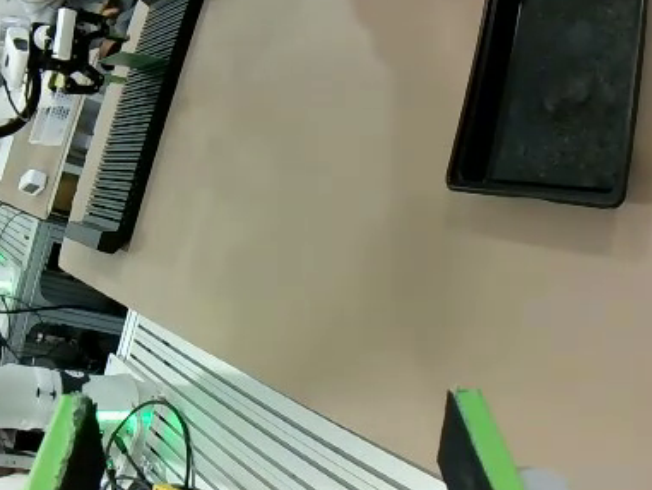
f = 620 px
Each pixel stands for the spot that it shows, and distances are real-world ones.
[INFO] measured distance pixel <71, 41> to pixel <495, 137>: 67.4 centimeters
[INFO] depth of pixel <286, 170>: 63.9 centimeters
[INFO] distance from camera to pixel <71, 41>: 82.5 centimeters
[INFO] estimated depth of pixel <31, 134>: 215.0 centimeters
[INFO] estimated depth of pixel <495, 137>: 43.2 centimeters
[INFO] pixel <303, 28> camera range: 67.9 centimeters
[INFO] closest to lens, pixel <89, 223> or pixel <409, 182>: pixel <409, 182>
